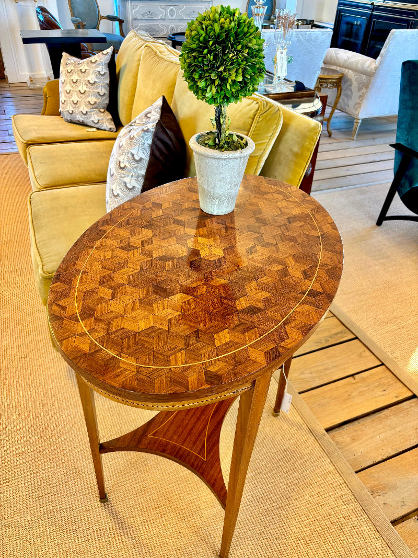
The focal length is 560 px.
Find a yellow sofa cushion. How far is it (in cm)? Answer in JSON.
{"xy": [60, 226], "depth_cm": 204.0}
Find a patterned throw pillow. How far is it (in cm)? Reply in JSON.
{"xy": [146, 155], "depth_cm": 198.3}
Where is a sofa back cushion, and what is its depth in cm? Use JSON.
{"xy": [240, 115], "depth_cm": 193.7}
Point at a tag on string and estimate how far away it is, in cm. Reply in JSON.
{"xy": [285, 396], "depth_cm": 175.3}
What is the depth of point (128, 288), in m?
1.388
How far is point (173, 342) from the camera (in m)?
1.273
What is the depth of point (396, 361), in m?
2.121
